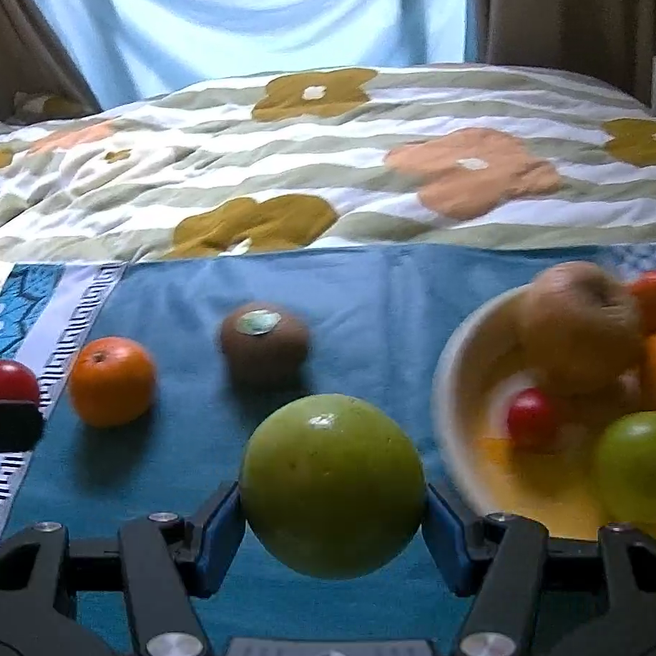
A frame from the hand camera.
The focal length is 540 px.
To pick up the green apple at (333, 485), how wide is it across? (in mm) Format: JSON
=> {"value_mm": 43}
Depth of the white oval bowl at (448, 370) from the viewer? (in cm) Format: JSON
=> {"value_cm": 27.1}
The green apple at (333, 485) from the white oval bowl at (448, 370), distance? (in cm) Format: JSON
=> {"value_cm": 16.9}
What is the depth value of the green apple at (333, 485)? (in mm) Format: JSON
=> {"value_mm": 114}
